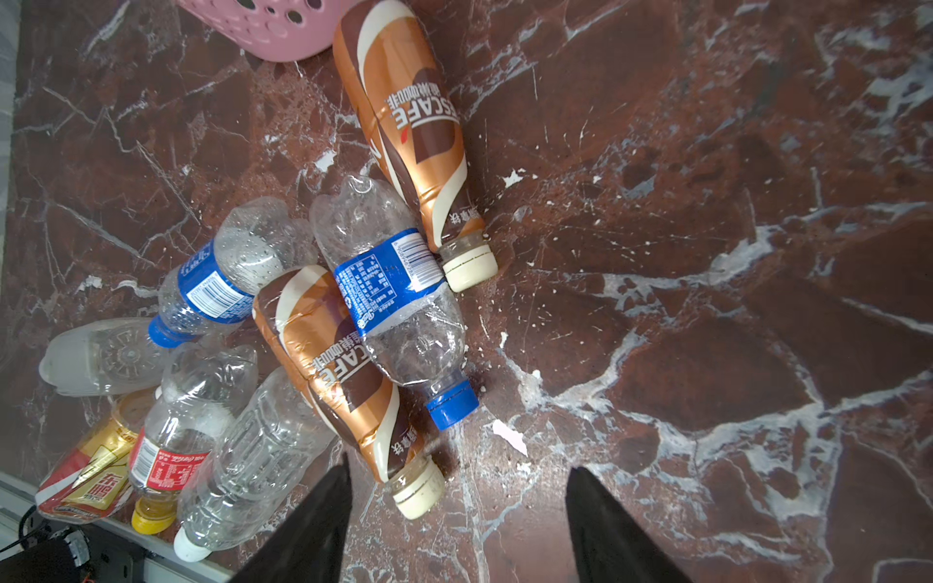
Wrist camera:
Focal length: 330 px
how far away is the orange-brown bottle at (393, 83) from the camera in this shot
18.3 cm
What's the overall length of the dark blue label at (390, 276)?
5.9 cm
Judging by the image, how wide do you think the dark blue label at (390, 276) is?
3.8 cm
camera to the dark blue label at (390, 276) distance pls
19.8 cm
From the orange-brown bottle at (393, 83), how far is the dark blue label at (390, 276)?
10.1 cm
